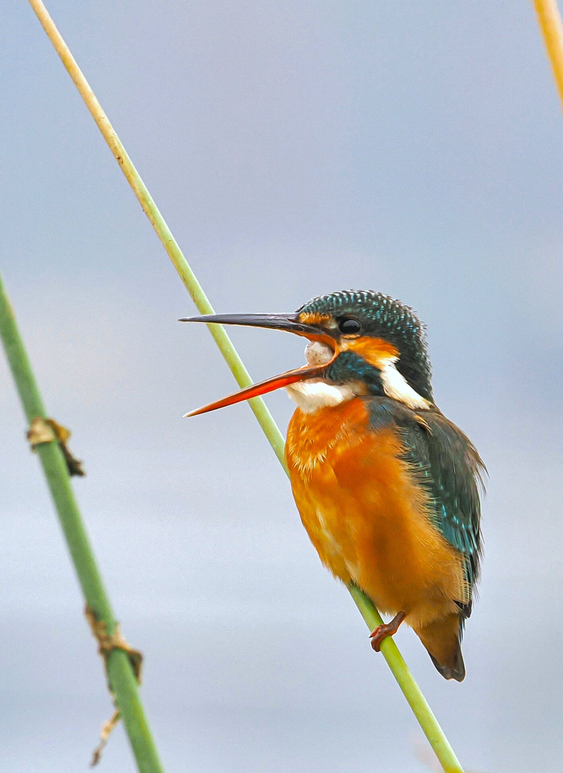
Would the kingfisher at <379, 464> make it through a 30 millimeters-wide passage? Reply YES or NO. NO
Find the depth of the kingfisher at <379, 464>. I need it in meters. 0.374
